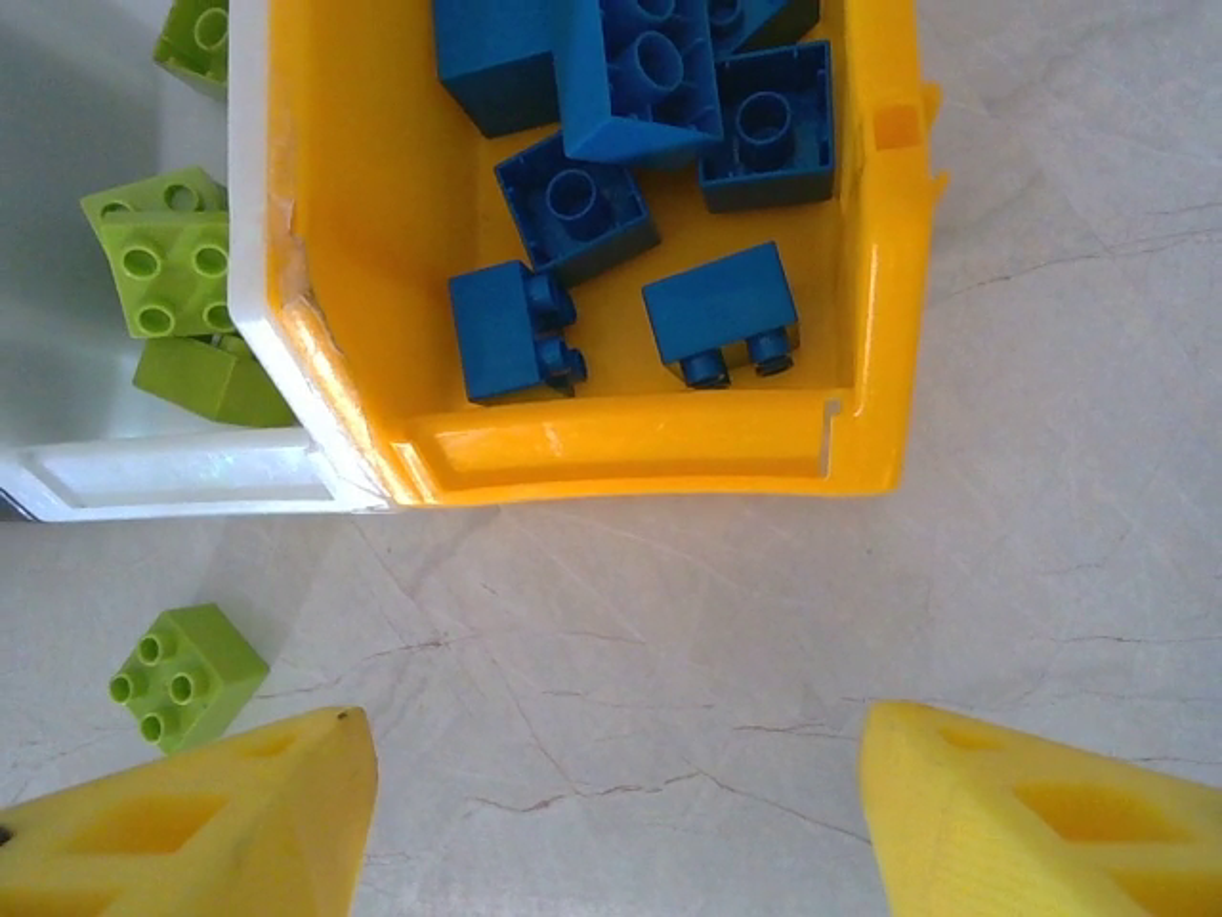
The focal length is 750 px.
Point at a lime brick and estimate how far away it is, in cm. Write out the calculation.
Position in the image: (193, 669)
Edge pixels: (140, 639), (234, 717)
Size in pixels = sqrt((234 - 140)^2 + (717 - 639)^2) = 122 px
Physical size: about 3.6 cm
Depth = focal length * physical size / size in pixels = 750 * 3.6 / 122 = 22.1 cm
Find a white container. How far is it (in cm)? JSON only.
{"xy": [96, 119], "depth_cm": 23.5}
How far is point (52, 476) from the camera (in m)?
0.208
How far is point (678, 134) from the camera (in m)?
0.165
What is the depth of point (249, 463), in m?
0.191
